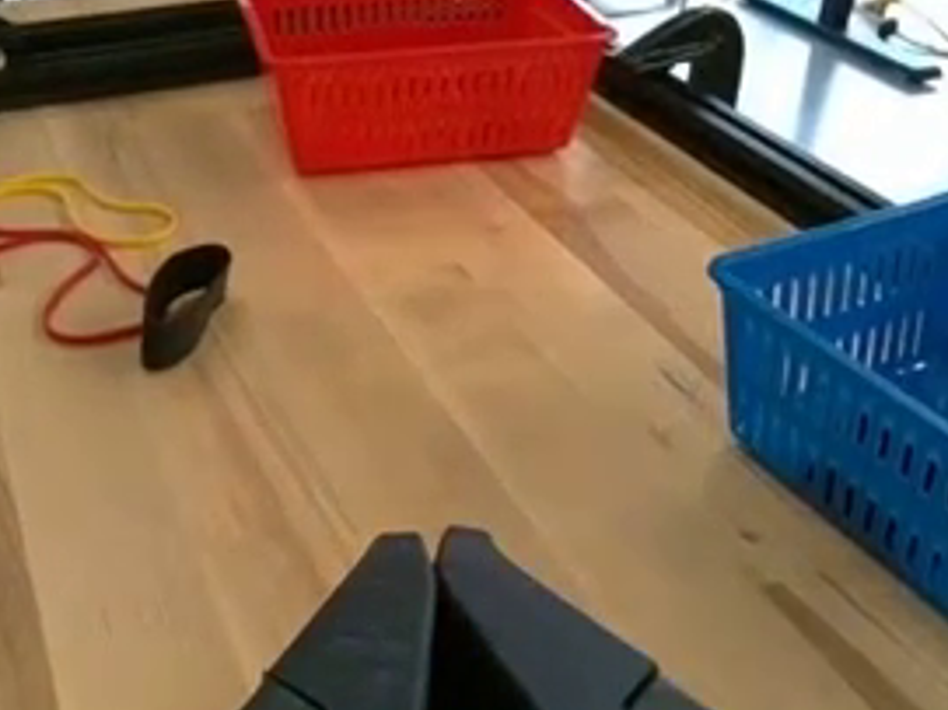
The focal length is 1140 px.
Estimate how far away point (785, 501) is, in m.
0.323
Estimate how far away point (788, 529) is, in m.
0.315
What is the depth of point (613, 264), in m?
0.434
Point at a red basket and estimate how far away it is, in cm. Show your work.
Location: (432, 64)
Edge pixels: (273, 78), (598, 55)
Size in the image = sqrt((598 - 273)**2 + (78 - 55)**2) = 326 px
Actual size ~ 13.9 cm
Distance from the camera = focal length * actual size / size in the image = 1140 * 13.9 / 326 = 48.6 cm
